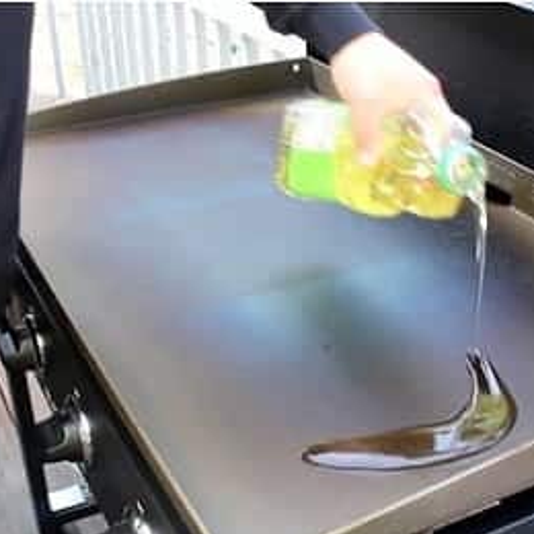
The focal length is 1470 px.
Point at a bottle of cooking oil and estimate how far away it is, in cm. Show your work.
Position in the image: (397, 173)
Endpoints: (280, 148), (485, 173)
Span in pixels = √((485 - 280)² + (173 - 148)²) = 207 px
Actual span ≈ 20.7 cm
Depth = focal length × actual span / span in pixels = 1470 × 20.7 / 207 = 147.0 cm
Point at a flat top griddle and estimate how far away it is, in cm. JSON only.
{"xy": [356, 323], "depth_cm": 153.8}
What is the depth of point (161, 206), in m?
1.77
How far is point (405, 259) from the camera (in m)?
1.66
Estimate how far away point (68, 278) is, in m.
1.62
